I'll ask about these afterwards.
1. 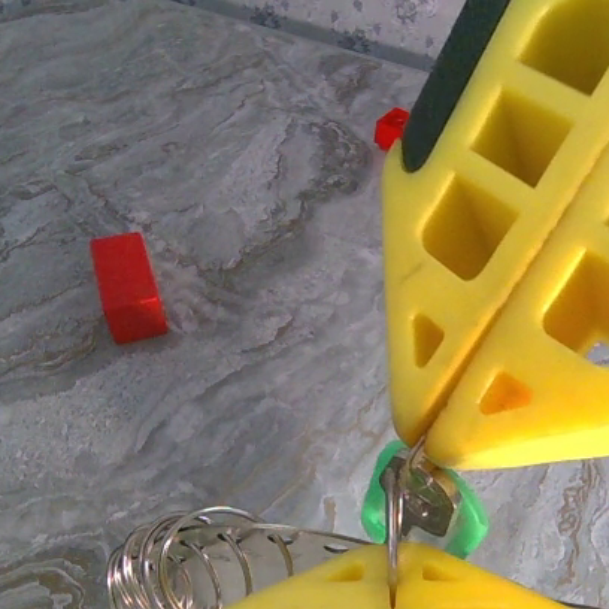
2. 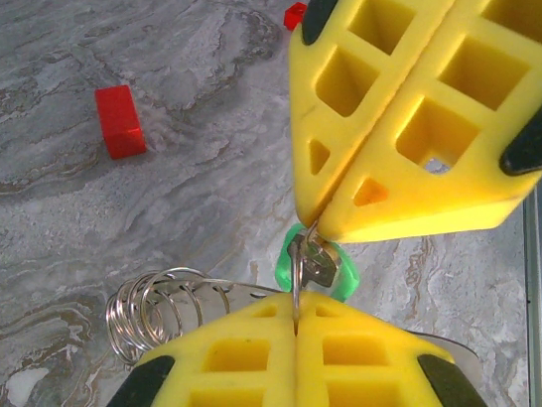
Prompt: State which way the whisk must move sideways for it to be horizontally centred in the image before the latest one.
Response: right

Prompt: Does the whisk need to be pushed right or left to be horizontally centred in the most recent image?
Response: right

